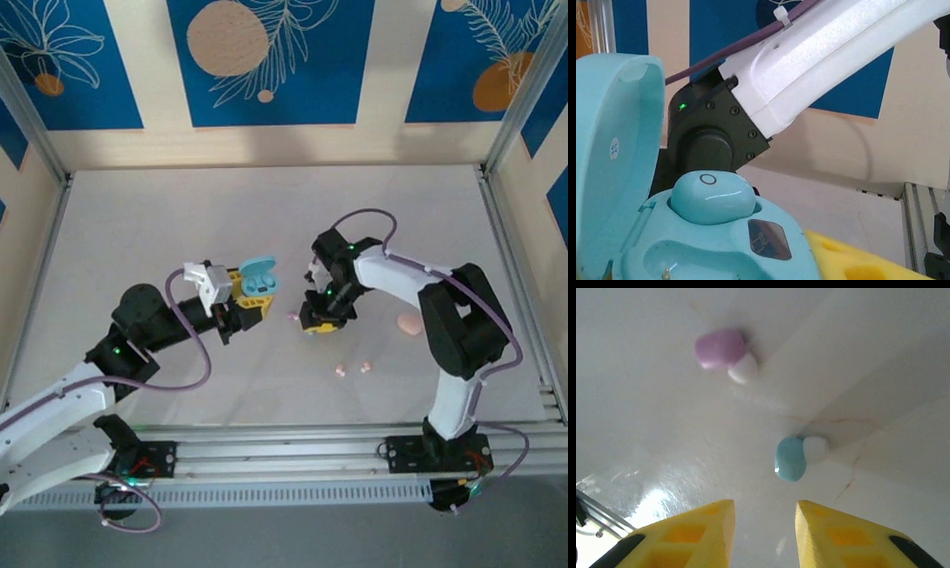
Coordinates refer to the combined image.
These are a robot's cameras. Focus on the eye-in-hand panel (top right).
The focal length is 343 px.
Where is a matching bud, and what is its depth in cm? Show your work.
Pixel: (712, 197)
Opposite edges: (670, 197), (755, 197)
Span in the image = 755 - 670 = 85 px
Physical span: about 2.1 cm
Distance from the camera = focal length * physical span / span in the image = 343 * 2.1 / 85 = 8.5 cm
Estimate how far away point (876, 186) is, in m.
0.721
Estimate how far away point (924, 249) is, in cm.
51.5
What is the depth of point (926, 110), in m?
0.631
